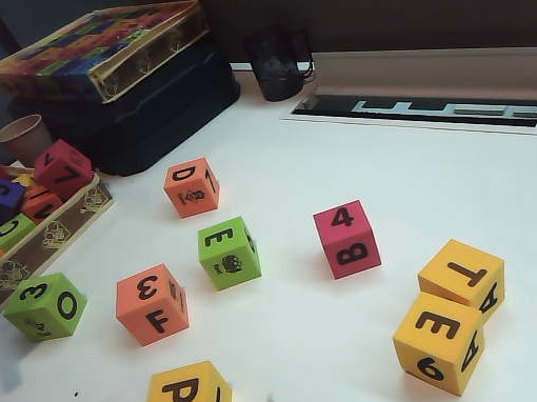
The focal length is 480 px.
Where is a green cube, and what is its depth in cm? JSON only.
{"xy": [45, 305], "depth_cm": 49.9}
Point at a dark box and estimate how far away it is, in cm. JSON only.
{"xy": [143, 119], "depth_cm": 73.0}
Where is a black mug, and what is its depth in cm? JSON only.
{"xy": [277, 62], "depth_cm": 78.6}
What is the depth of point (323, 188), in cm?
60.5
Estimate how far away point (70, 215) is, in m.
0.66
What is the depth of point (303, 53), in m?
0.81
